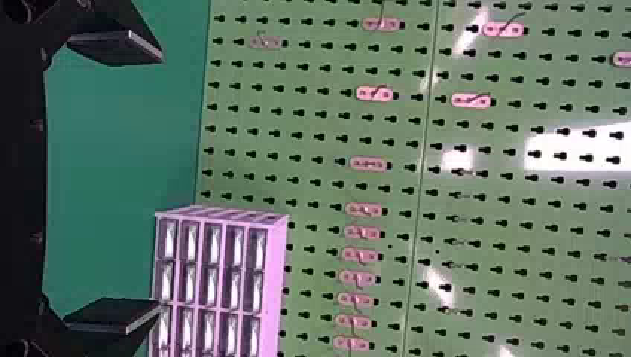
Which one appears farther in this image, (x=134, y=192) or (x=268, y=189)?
(x=268, y=189)

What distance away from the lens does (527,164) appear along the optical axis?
0.657m

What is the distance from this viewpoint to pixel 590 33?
0.637 m

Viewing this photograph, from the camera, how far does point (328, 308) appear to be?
70.9cm

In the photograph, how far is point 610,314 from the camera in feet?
2.132

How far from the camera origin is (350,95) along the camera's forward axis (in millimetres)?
708

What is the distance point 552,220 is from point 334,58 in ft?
1.861

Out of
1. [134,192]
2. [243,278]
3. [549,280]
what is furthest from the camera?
[549,280]

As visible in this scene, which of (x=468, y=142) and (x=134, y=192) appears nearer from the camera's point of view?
(x=134, y=192)

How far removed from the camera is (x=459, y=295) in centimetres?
67.9

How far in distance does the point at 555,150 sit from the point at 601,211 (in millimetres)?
153

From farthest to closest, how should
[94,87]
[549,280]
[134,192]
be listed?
[549,280] > [134,192] > [94,87]

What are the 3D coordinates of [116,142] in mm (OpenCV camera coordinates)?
(-293, -57, 473)

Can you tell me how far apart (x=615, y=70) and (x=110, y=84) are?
91.0 centimetres

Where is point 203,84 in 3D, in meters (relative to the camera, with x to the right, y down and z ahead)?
(-0.248, -0.216, 0.714)

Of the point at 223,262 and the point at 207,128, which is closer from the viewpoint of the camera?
the point at 223,262

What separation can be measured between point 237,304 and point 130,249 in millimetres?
202

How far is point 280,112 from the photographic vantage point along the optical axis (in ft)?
2.392

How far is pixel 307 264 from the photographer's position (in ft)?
2.333

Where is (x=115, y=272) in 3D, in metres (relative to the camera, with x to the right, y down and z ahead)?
(-0.308, 0.143, 0.493)

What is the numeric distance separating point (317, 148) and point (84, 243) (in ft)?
1.463

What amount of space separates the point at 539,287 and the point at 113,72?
0.869 metres

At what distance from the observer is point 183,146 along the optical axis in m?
0.659
